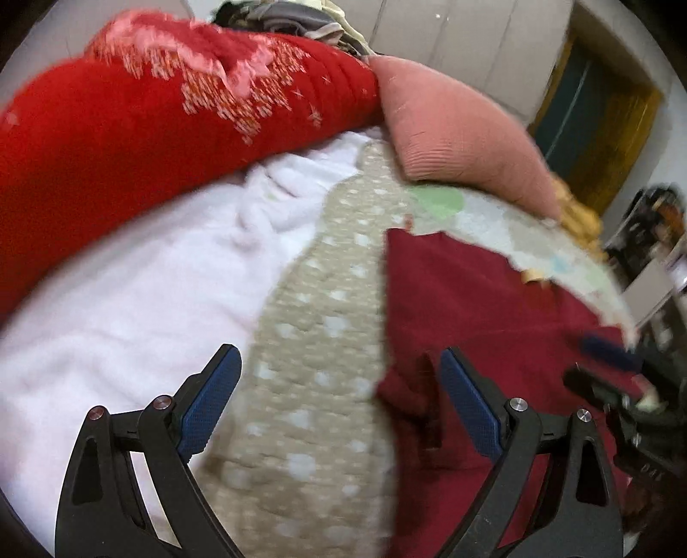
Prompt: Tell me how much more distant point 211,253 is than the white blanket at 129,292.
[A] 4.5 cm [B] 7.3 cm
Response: [A] 4.5 cm

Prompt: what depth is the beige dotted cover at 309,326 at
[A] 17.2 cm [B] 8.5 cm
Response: [A] 17.2 cm

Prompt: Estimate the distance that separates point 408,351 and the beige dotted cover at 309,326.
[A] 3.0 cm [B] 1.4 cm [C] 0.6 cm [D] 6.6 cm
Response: [D] 6.6 cm

